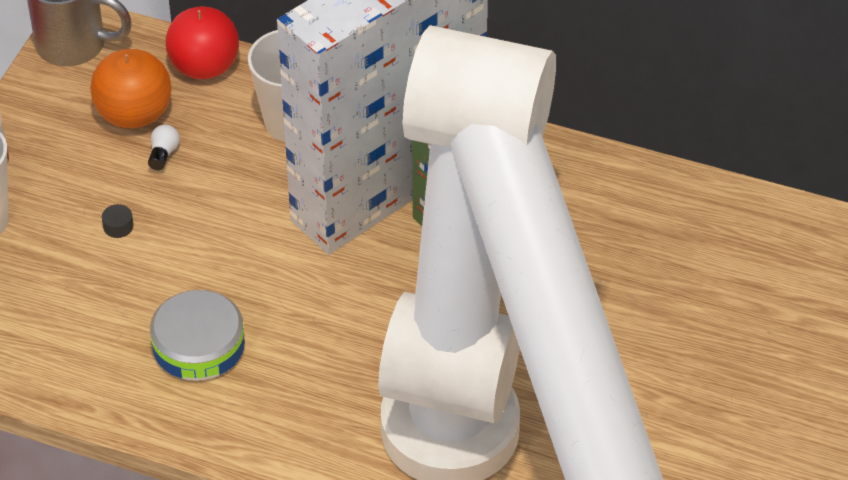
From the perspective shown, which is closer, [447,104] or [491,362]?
[447,104]

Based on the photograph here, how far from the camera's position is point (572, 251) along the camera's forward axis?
75.54 inches

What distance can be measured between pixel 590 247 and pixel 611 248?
20 millimetres

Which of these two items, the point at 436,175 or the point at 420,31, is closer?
the point at 436,175

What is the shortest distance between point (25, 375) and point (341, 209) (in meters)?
0.33

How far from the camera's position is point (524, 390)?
2228 millimetres

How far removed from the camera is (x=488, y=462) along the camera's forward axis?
2.14 m

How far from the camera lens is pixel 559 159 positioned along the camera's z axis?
7.907 ft

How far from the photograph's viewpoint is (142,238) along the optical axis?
234.6cm

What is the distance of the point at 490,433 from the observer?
2.15 meters

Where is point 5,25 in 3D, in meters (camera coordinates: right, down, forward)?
(-0.626, -0.321, 3.674)

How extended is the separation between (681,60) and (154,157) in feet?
2.06

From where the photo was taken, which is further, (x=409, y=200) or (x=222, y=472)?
(x=409, y=200)

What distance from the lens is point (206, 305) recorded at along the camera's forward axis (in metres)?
2.25

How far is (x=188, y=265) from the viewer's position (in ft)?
7.62

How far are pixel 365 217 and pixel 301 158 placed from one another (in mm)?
106

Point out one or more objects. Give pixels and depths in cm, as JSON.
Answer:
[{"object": "can", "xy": [197, 335], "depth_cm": 222.5}, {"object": "box", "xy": [354, 107], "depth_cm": 221.1}]

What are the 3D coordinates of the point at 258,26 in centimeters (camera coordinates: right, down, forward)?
(-19.5, -25.1, 288.7)
